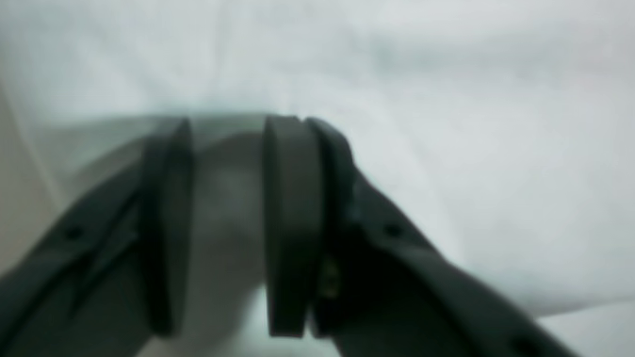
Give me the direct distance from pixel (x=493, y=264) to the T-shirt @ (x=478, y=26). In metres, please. Somewhere around 0.068 m.
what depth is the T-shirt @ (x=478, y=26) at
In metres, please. I'd estimate 0.152 m.
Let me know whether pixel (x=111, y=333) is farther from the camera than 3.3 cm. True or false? True
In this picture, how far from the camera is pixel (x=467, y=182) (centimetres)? Somewhere near 15.3 cm.
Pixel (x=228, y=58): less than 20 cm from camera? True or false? True
